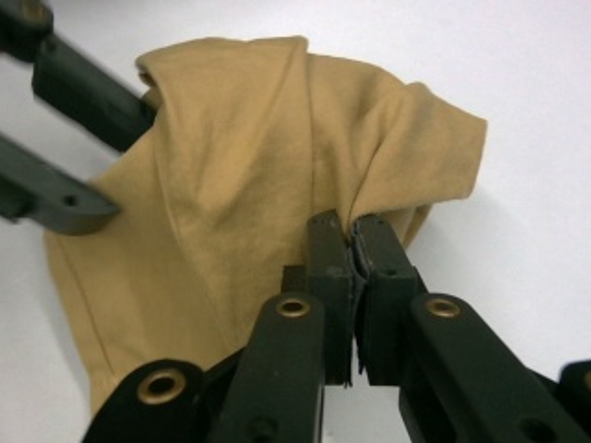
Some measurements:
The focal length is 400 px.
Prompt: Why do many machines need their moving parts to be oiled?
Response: Oil reduces friction between the parts, so they run smoothly and wear out more slowly.

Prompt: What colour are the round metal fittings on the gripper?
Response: They are a brassy gold colour.

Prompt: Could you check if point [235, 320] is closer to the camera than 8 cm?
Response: no

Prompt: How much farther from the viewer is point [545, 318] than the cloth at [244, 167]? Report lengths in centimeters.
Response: Point [545, 318] sits 7.0 cm further back.

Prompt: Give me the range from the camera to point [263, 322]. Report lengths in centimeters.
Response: Its depth is about 6.7 cm.

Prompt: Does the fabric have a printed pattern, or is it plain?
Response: The fabric is plain, with only creases and folds showing on it.

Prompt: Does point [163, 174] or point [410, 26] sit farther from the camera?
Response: That's point [410, 26].

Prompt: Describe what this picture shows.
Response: Black robotic gripper fingers are holding a crumpled piece of tan fabric over a pale surface, with another black gripper reaching in from the left.

